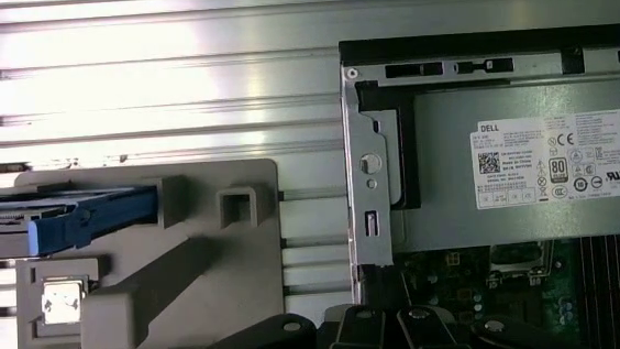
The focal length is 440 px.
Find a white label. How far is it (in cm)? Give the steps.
Pixel: (563, 157)
Endpoints: (546, 117), (554, 201)
Size in the image = √((554 − 546)² + (201 − 117)²) = 84 px
Real size ≈ 4.1 cm
Distance = focal length × real size / size in the image = 440 × 4.1 / 84 = 21.5 cm
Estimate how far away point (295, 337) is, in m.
0.10
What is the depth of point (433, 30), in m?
0.38
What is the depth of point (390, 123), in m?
0.20
